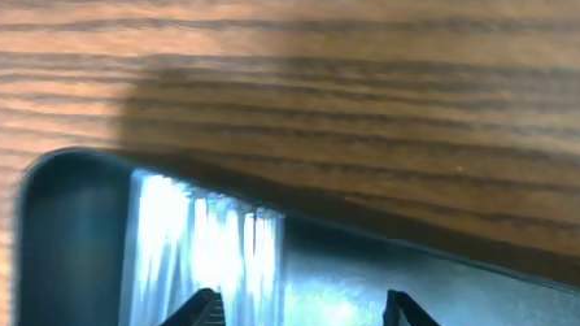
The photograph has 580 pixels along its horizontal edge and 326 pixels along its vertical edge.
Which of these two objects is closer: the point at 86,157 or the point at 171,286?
the point at 86,157

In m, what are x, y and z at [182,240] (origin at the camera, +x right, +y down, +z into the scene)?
(-0.037, 0.027, 0.147)

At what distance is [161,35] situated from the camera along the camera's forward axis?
0.144 metres

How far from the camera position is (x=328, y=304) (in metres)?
0.141

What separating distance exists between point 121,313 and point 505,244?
134mm

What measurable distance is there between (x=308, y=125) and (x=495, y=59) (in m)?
0.057

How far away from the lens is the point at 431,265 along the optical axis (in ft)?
0.426

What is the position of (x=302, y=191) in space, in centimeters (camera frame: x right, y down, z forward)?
(0.4, 0.9, 13.8)

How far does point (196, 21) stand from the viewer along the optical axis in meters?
0.140

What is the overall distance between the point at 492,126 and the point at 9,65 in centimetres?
16.8

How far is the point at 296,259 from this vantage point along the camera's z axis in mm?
141

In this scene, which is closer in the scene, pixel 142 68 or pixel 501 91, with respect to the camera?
pixel 501 91

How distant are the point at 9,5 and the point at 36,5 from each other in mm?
11

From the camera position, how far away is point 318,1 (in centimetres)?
12.9

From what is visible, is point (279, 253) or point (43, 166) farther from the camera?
point (279, 253)

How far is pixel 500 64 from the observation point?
0.389ft

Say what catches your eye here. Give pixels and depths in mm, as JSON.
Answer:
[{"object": "black tray", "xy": [64, 286], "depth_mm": 132}]

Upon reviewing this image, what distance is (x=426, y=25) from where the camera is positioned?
0.401 feet
